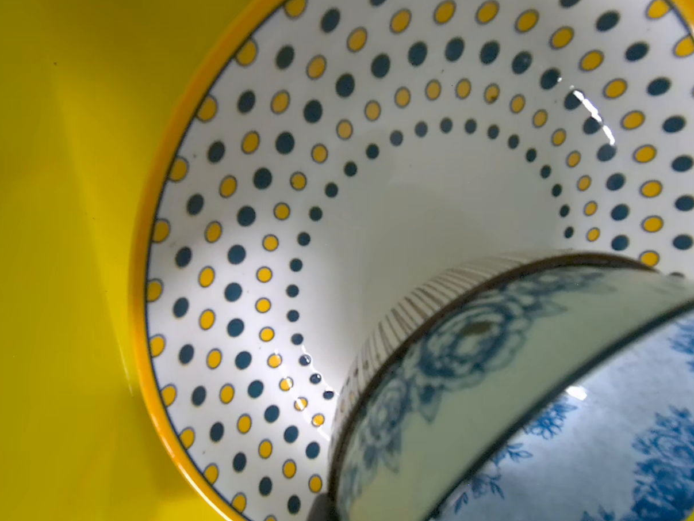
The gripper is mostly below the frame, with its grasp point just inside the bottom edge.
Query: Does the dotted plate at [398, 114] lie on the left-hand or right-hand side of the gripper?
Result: right
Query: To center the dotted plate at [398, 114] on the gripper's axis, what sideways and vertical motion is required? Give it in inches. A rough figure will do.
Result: right by 1 in, then up by 3 in
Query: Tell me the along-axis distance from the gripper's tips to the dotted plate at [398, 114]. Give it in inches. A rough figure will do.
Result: approximately 3 in
